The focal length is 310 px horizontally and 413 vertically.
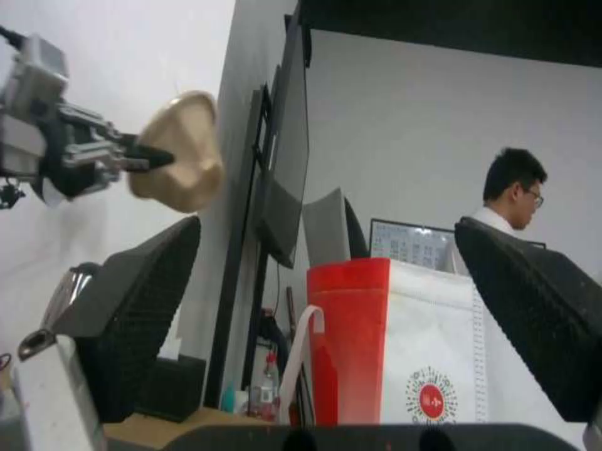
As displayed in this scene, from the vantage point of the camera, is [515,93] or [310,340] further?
[515,93]

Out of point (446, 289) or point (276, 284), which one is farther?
point (276, 284)

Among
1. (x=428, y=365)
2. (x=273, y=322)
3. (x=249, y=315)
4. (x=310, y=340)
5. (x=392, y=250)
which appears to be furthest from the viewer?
(x=392, y=250)

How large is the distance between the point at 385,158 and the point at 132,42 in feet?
8.418

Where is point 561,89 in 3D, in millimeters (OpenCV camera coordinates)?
(2757, -1084, 3210)

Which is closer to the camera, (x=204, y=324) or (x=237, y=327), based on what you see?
(x=204, y=324)

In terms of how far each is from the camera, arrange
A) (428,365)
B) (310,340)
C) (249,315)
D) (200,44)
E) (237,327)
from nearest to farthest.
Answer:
(428,365)
(310,340)
(200,44)
(237,327)
(249,315)

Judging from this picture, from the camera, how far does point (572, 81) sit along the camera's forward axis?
3.221 meters

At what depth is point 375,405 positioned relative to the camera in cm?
29.4

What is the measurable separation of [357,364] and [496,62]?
3.942m

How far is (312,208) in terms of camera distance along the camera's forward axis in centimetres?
202.2

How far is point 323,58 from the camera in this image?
346.5 centimetres

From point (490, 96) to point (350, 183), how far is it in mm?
1702

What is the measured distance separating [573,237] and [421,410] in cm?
358.1

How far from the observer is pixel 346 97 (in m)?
3.341

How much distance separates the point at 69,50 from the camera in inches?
41.05

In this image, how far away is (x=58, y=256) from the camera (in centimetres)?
93.8

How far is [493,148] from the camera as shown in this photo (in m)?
3.111

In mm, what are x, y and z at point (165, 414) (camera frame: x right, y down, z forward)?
(-323, 335, 714)

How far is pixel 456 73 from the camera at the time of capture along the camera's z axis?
10.911 feet

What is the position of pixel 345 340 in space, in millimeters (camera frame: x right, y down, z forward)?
(48, 95, 335)

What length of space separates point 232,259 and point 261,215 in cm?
25.6

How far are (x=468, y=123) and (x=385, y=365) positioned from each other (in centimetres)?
345.4
